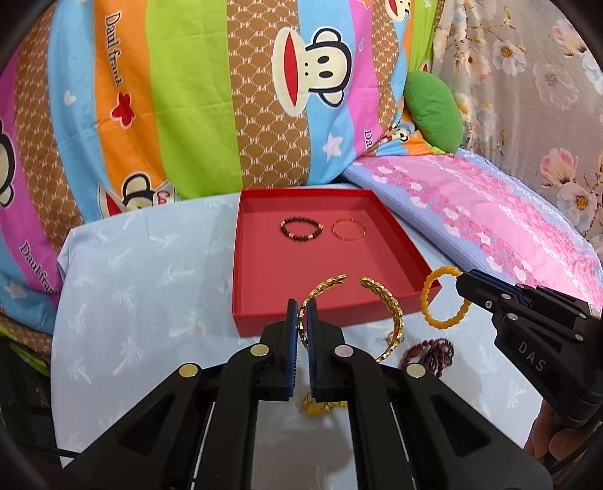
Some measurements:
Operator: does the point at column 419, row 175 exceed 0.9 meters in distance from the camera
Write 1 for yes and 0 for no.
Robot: 0
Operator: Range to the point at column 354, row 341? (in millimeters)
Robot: 240 millimeters
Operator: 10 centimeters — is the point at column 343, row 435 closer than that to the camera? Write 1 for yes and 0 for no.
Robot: 0
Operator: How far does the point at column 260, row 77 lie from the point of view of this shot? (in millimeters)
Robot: 322 millimeters
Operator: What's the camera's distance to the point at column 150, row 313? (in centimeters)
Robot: 24.0 centimeters
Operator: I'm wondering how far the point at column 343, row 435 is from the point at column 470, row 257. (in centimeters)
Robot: 32.7 centimeters
